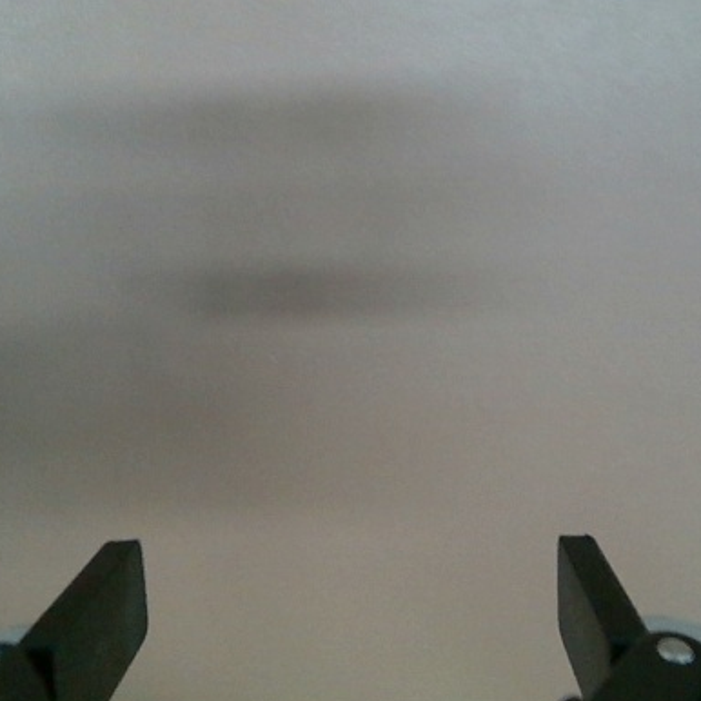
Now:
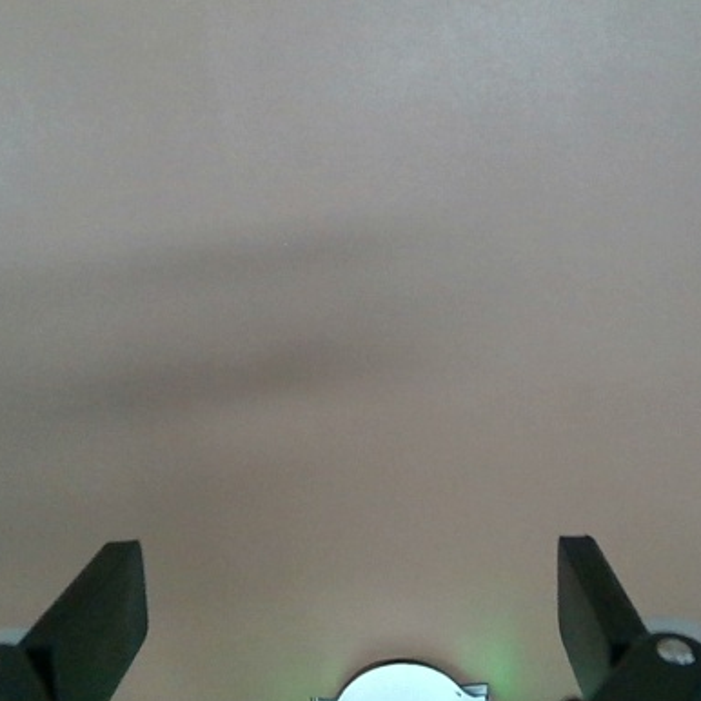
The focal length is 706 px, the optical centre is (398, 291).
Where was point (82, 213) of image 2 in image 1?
[2, 295]
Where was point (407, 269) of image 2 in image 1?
[427, 416]
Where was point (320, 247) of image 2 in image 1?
[314, 375]
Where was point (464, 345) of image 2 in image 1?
[489, 514]
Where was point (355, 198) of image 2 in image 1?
[367, 320]
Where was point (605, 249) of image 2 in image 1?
[695, 422]
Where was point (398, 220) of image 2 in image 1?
[423, 354]
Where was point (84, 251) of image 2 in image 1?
[3, 342]
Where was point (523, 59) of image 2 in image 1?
[627, 163]
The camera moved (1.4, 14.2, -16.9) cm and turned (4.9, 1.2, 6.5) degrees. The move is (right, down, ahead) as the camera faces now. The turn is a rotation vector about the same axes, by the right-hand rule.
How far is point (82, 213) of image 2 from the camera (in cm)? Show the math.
Same point in image 1: (2, 295)
Lens distortion: small
With the camera's turn undone = (2, 295) rotated by (-4.9, -1.2, -6.5) degrees = (-14, 402)
Shift in y = 402 - 213 = 189 px
Pixels from centre = 402 - 291 = 111 px
Depth = (focal length · move down - pixels from centre · move ahead) / shift = (706 · 14.2 - 111 · (-16.9)) / 189 = (10025.2 - (-1875.9)) / 189 = 11901.1 / 189 = 63.0 cm
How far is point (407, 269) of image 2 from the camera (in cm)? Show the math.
Same point in image 1: (427, 416)
Lens distortion: small
With the camera's turn undone = (427, 416) rotated by (-4.9, -1.2, -6.5) degrees = (430, 476)
Shift in y = 476 - 269 = 207 px
Pixels from centre = 476 - 291 = 185 px
Depth = (focal length · move down - pixels from centre · move ahead) / shift = (706 · 14.2 - 185 · (-16.9)) / 207 = (10025.2 - (-3126.5)) / 207 = 13151.7 / 207 = 63.5 cm
